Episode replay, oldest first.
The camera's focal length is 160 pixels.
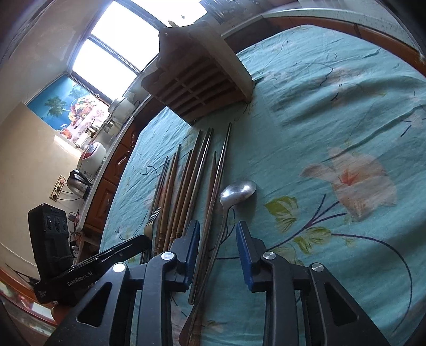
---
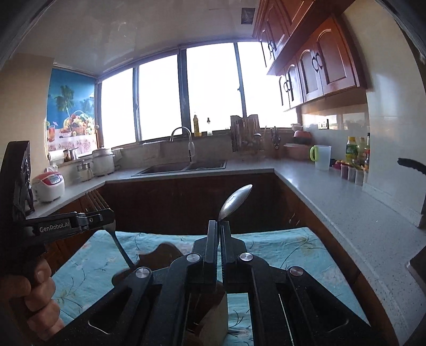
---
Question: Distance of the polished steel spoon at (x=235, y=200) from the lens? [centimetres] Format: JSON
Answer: {"estimate_cm": 11.9}

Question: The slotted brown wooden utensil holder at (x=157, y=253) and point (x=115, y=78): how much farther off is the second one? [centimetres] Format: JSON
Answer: {"estimate_cm": 145.5}

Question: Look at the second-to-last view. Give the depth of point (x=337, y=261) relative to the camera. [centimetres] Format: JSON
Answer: {"estimate_cm": 7.2}

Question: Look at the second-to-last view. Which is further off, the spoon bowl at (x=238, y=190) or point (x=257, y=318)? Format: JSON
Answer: {"estimate": "spoon bowl at (x=238, y=190)"}

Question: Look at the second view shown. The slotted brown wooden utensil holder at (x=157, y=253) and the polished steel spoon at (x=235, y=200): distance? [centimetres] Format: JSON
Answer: {"estimate_cm": 13.8}

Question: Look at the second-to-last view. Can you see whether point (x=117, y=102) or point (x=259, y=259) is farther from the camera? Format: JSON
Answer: {"estimate": "point (x=117, y=102)"}

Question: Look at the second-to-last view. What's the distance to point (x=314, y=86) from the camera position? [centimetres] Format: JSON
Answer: {"estimate_cm": 14.6}

